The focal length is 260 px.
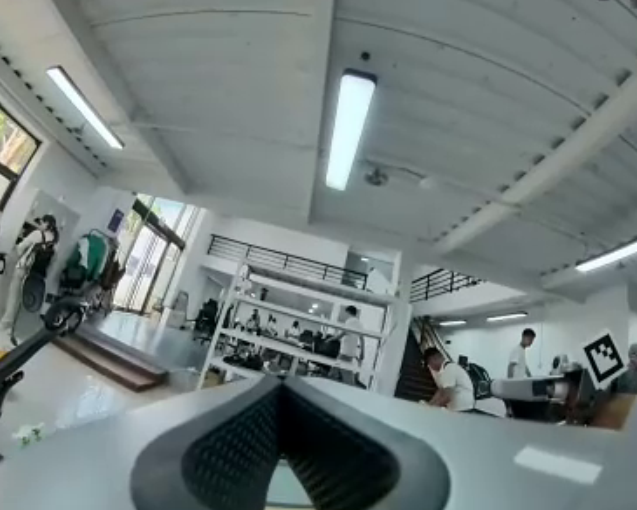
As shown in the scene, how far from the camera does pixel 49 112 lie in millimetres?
2179

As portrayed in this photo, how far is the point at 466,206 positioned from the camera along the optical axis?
273.9 centimetres

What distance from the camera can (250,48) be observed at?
146.2cm

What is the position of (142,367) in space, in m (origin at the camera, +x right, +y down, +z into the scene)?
(-2.136, 1.445, 2.683)

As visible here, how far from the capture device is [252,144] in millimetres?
2495

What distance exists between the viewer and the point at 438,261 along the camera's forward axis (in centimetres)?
375.0

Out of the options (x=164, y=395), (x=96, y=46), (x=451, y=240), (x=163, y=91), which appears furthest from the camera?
(x=451, y=240)

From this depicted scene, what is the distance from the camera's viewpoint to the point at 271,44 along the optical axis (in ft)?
4.68

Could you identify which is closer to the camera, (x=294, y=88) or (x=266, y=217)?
(x=294, y=88)

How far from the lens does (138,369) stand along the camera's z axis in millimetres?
2669

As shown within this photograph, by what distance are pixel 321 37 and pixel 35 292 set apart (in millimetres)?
3731

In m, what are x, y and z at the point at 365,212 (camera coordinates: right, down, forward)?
(0.620, -0.554, 3.410)

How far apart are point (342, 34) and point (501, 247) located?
328.4 cm

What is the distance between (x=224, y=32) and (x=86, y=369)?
143.19 inches

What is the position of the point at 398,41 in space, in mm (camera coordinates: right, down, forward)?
(523, -1261, 1291)

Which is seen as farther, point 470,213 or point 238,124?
point 470,213

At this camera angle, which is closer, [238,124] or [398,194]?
[238,124]

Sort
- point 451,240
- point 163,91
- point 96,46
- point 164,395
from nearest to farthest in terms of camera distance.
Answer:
point 96,46 < point 163,91 < point 164,395 < point 451,240

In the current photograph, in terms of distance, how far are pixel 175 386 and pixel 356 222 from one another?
132.42 inches

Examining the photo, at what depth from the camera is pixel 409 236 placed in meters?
3.77

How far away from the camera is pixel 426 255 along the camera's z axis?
371.6 cm

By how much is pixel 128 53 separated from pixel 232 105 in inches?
40.84

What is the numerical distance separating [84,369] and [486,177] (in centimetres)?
465.8
